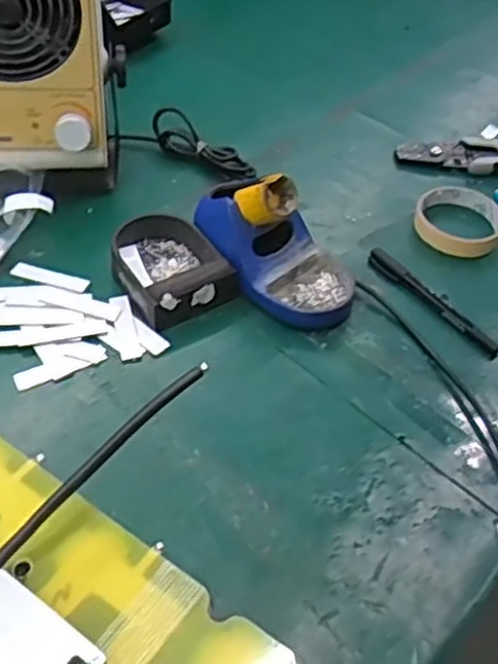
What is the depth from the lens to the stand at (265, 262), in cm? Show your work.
Edge pixels: (229, 183), (331, 329)
True size parallel to the image plane ≈ 14.5 cm
Size in the image = √((331 − 229)² + (329 − 183)²) = 178 px
Focal length ≈ 740 px
Distance = focal length × true size ÷ size in the image = 740 × 14.5 ÷ 178 = 60.3 cm
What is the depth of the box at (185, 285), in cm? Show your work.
Edge pixels: (143, 215), (192, 318)
True size parallel to the image plane ≈ 9.3 cm
Size in the image = √((192 − 143)² + (318 − 215)²) = 114 px
Distance = focal length × true size ÷ size in the image = 740 × 9.3 ÷ 114 = 60.4 cm
